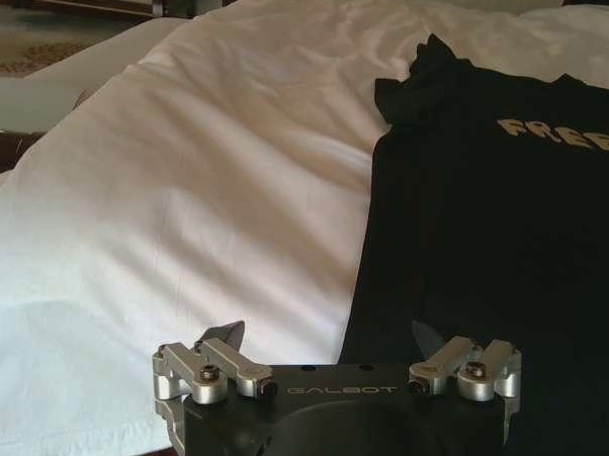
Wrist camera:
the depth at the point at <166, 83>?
I'd say 38 centimeters.
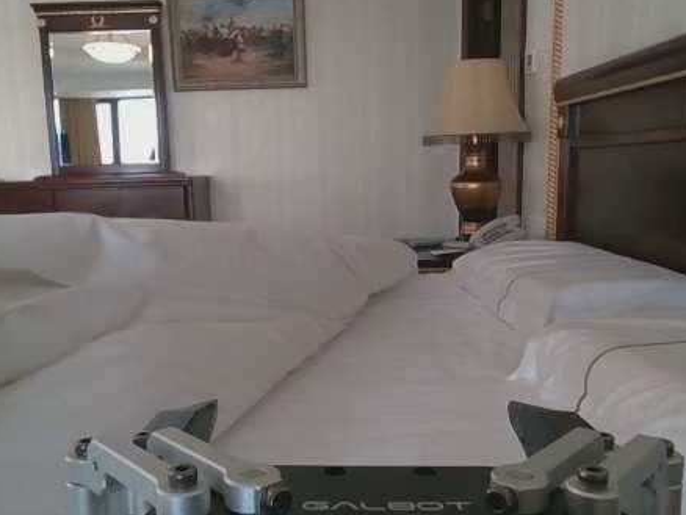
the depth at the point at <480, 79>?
I'd say 234 centimeters.
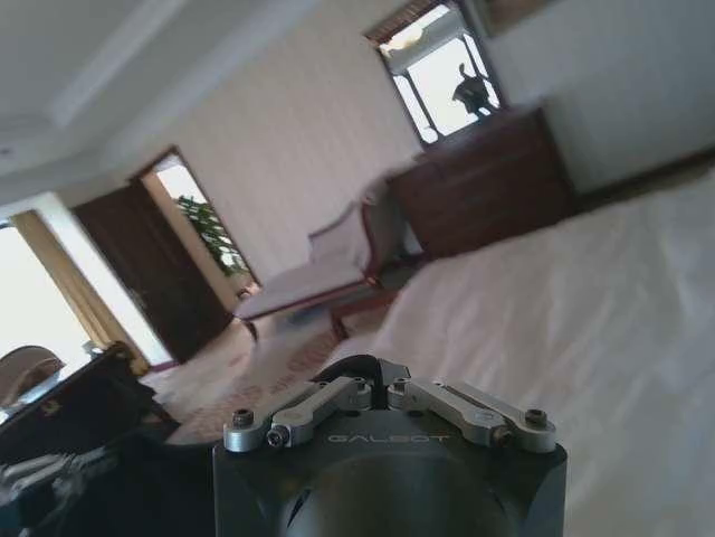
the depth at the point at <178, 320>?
I'd say 490 centimeters.
